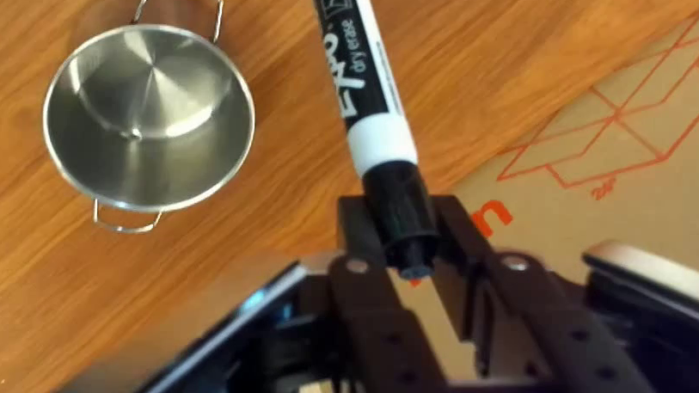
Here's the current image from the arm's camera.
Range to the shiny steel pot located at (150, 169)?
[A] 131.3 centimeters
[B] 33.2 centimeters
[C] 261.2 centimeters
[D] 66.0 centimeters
B
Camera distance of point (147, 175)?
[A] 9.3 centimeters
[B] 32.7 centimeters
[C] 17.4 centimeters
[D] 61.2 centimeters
B
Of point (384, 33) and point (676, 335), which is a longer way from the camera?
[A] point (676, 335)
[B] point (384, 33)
B
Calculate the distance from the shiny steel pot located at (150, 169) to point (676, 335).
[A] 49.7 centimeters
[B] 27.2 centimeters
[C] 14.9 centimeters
B
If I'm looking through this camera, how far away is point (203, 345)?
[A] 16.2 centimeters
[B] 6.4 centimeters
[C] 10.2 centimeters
C
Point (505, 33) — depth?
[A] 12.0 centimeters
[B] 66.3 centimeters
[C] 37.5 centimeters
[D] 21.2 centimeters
C
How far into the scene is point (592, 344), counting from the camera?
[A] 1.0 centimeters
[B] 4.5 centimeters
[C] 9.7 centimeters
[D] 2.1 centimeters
C
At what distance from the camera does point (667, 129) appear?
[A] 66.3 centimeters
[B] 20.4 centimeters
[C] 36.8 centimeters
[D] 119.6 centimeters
C
